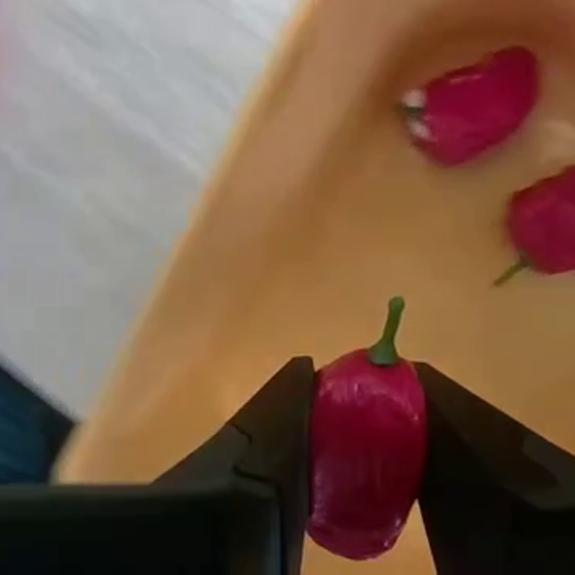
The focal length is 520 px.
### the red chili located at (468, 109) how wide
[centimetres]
2.3

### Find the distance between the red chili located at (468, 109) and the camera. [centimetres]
13.7

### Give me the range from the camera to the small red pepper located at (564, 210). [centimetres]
15.1

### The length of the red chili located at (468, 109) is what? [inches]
1.5

